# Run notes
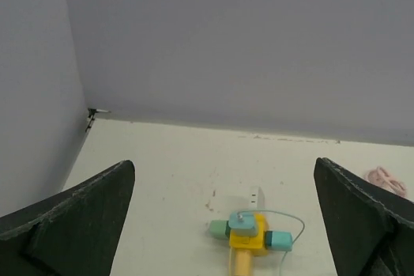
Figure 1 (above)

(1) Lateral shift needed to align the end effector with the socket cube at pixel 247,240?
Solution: Right 1.7cm.
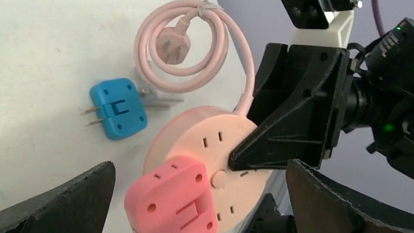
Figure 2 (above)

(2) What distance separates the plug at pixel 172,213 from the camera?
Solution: 17.6cm.
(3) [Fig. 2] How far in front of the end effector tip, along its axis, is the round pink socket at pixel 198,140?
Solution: 3.9cm.
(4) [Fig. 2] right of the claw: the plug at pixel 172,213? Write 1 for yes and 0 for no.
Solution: 0
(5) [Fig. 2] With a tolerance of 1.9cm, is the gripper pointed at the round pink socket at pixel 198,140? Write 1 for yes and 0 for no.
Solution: 0
